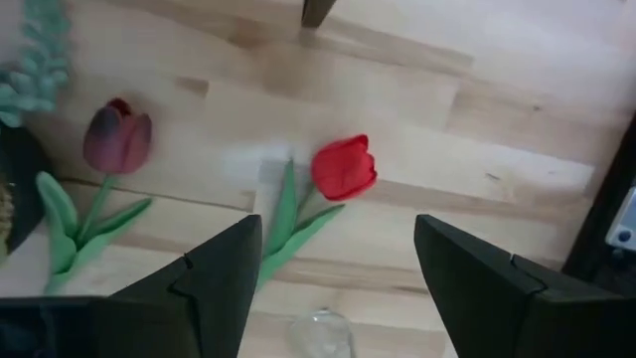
Question: Quick one: lateral offset from the jaws to the green leaf near (283, 222)?
Options: right by 3.6 cm | left by 3.6 cm
Answer: left by 3.6 cm

Question: fingertips to the red tulip near (343, 169) under 20 cm?
Options: No | Yes
Answer: Yes

Question: am i left of the stem near (106, 183)
Options: Yes | No
Answer: No

